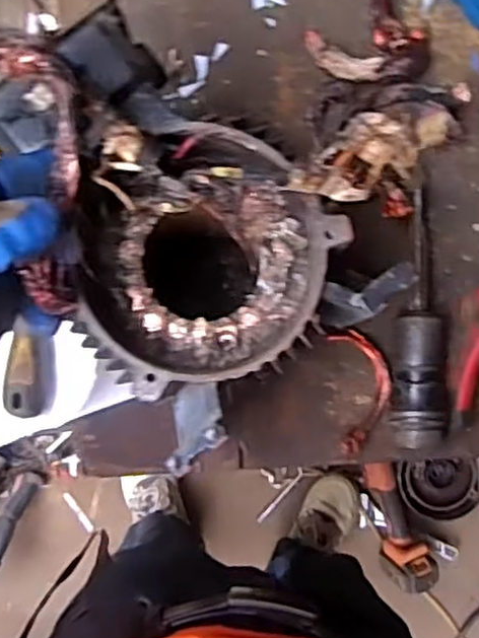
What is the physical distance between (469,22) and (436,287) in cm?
21.5

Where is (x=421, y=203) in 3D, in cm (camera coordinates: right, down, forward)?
(14.7, -9.0, 56.5)

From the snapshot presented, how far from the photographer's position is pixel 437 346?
0.55 m

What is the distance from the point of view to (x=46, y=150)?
0.38 metres

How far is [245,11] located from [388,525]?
91.9 centimetres

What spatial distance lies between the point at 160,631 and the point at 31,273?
0.27 m

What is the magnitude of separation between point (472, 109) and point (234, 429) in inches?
12.86

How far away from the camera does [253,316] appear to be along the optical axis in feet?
1.40

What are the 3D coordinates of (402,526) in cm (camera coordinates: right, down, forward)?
(29.4, 37.6, 121.8)

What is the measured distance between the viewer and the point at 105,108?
1.221 ft

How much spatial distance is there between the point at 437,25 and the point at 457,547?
37.88 inches

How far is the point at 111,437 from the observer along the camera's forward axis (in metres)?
0.56

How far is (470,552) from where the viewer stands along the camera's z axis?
4.099 feet

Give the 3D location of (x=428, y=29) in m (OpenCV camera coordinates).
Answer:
(0.157, -0.234, 0.594)

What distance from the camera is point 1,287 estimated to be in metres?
0.37

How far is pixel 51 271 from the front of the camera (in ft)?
1.20

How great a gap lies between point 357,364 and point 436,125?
0.660 feet

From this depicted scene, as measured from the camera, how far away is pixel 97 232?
42.4 centimetres
